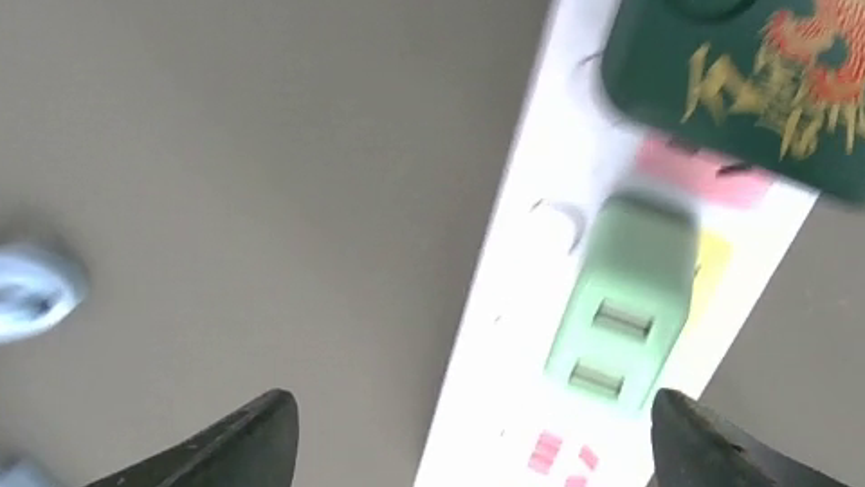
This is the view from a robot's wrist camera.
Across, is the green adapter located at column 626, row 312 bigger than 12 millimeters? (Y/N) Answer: Y
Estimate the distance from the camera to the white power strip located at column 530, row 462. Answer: approximately 254 millimeters
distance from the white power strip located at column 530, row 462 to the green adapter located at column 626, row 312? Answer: approximately 113 millimeters
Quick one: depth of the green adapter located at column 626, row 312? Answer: approximately 156 millimeters
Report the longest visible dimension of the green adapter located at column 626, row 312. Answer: approximately 51 millimeters
